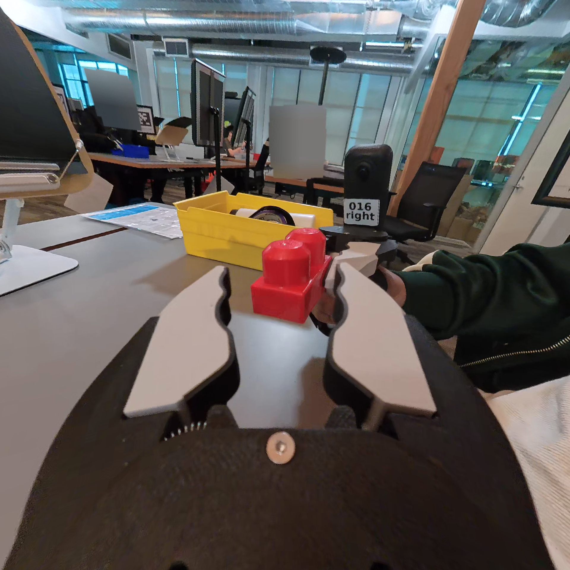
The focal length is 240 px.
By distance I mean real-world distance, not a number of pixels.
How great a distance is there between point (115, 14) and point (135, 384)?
7.76m

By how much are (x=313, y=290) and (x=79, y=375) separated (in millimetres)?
244

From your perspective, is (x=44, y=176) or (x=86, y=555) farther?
(x=44, y=176)

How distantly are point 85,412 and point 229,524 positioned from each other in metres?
0.05

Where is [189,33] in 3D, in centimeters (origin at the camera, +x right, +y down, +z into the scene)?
(-187.7, -495.8, 471.8)

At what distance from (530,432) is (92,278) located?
21.92 inches

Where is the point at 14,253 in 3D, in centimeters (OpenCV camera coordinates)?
(-45.5, -5.2, 40.3)

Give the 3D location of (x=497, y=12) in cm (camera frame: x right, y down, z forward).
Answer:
(226.9, -291.6, 255.4)

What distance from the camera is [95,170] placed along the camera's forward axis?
2271mm

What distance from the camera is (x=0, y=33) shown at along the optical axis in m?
0.29

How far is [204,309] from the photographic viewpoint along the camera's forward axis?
0.09 metres

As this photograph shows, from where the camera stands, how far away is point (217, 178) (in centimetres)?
130.9

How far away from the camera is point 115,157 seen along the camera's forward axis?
2116 millimetres

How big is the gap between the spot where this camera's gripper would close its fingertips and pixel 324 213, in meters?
0.47

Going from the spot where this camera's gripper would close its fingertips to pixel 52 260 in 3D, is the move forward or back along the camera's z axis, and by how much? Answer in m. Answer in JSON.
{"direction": "forward", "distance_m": 0.258}

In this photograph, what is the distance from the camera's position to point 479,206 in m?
3.66

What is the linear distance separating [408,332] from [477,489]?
4.3 centimetres

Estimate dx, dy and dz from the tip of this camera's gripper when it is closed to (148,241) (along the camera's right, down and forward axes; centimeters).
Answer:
(-30.2, -8.6, 38.6)

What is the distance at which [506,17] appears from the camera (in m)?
2.58

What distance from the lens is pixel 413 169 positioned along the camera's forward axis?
2.44 meters

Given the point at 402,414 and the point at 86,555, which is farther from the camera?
the point at 402,414

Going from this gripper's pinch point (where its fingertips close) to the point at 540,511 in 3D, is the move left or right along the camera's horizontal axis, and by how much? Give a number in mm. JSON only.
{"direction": "right", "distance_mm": 178}

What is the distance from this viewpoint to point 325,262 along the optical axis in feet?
0.53

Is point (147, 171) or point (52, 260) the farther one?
point (147, 171)

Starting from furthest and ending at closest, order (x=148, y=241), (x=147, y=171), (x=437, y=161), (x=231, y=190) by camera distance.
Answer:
(x=437, y=161) > (x=231, y=190) > (x=147, y=171) > (x=148, y=241)

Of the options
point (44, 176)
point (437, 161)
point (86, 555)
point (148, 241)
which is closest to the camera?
point (86, 555)

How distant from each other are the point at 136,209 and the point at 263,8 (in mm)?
5109
